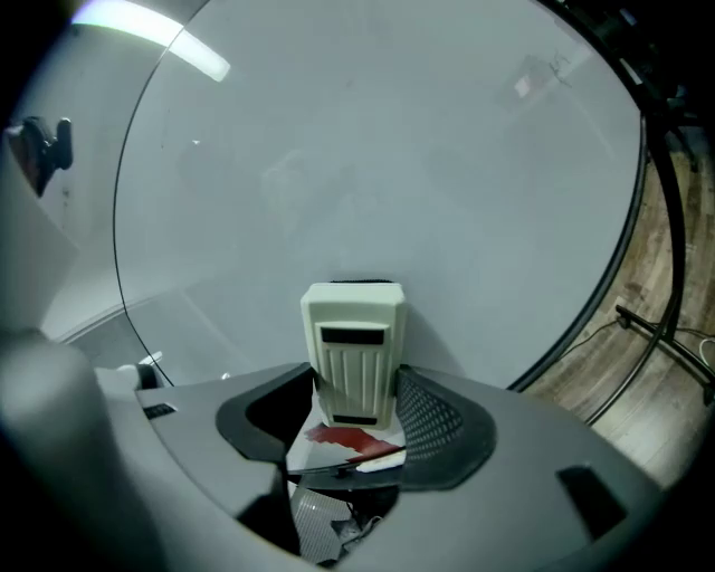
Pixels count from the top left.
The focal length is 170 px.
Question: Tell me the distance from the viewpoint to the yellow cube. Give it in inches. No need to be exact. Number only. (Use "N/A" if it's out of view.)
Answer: N/A

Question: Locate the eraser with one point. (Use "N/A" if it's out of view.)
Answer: (x=352, y=349)

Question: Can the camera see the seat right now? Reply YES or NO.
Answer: NO

